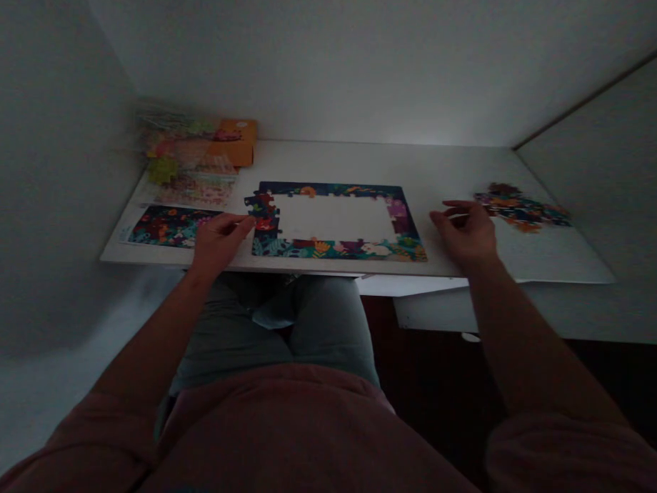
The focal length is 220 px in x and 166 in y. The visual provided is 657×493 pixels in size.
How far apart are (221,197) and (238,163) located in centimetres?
12.2

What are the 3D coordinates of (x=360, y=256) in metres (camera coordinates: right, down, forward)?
(0.051, 0.022, 0.425)

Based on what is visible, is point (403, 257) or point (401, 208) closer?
point (403, 257)

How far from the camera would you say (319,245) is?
41.4 cm

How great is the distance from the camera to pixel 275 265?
373 millimetres

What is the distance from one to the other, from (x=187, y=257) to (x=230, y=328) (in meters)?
0.24

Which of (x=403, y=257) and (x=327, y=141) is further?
(x=327, y=141)

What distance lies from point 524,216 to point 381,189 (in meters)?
0.28

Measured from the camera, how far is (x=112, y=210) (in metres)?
0.31

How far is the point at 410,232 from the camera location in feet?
1.59

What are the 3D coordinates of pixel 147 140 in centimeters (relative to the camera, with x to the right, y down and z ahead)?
(-36.6, -29.2, 36.2)

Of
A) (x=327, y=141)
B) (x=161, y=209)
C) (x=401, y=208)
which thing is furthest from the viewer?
(x=327, y=141)

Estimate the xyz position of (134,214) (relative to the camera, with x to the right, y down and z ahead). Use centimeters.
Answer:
(-36.1, -7.9, 33.4)

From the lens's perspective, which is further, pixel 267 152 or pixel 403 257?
pixel 267 152

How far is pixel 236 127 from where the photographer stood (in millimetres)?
437

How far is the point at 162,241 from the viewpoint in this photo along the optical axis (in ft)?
1.10

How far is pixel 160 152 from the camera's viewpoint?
1.222 ft

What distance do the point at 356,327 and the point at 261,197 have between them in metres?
0.41

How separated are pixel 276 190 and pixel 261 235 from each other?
0.15 meters

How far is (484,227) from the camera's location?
0.44 m

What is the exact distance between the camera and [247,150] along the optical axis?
17.53 inches

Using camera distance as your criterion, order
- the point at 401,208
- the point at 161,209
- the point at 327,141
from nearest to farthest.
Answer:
the point at 161,209 → the point at 401,208 → the point at 327,141

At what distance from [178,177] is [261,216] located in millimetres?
257
